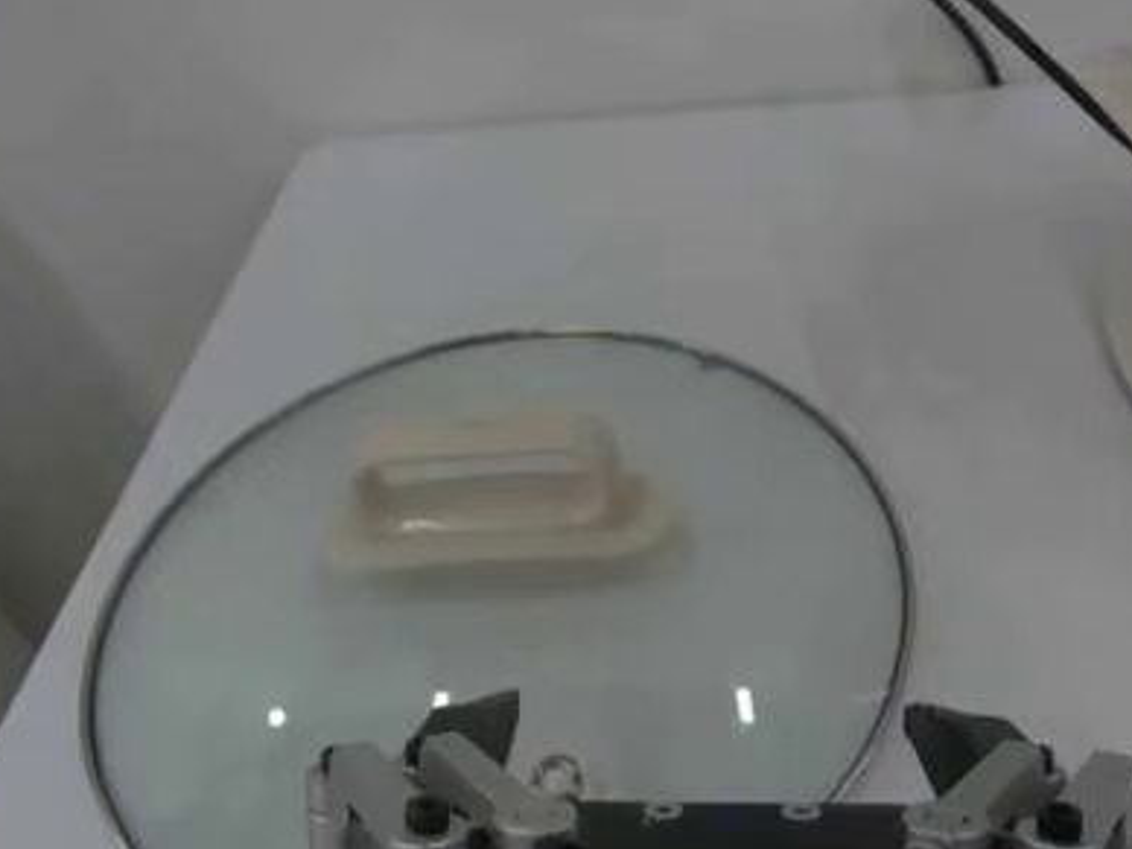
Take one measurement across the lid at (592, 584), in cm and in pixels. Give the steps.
Physical size ~ 28.3 cm
Endpoints: (89, 756), (876, 488)
Size in pixels = sqrt((876 - 89)**2 + (756 - 488)**2) = 831 px
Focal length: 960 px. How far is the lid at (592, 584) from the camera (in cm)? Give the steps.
Depth = focal length * physical size / size in pixels = 960 * 28.3 / 831 = 32.7 cm
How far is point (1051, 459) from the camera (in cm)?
37.6
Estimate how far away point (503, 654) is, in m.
0.319
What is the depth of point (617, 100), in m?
0.620
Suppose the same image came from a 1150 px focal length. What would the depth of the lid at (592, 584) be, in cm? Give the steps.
Depth = focal length * physical size / size in pixels = 1150 * 28.3 / 831 = 39.2 cm
